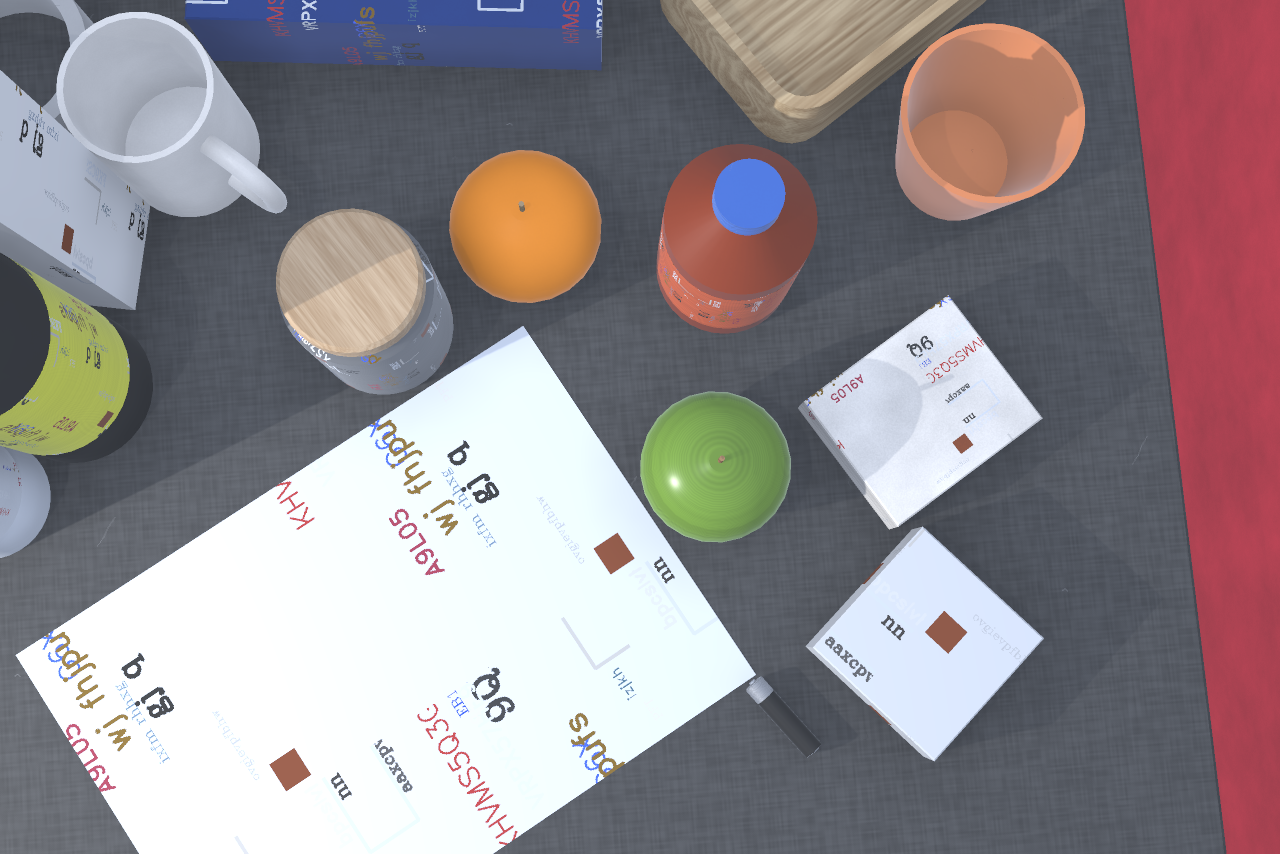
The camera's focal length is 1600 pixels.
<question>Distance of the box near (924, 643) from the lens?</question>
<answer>approximately 76.6 centimetres</answer>
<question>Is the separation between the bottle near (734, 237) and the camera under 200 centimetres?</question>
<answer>yes</answer>
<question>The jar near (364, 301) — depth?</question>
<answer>approximately 68.7 centimetres</answer>
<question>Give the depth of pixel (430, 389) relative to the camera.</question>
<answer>approximately 80.4 centimetres</answer>
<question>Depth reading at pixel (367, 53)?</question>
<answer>approximately 80.5 centimetres</answer>
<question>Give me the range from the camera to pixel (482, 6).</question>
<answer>approximately 76.6 centimetres</answer>
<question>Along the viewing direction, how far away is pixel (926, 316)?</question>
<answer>approximately 78.7 centimetres</answer>
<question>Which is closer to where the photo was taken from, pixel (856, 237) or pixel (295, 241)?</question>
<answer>pixel (295, 241)</answer>
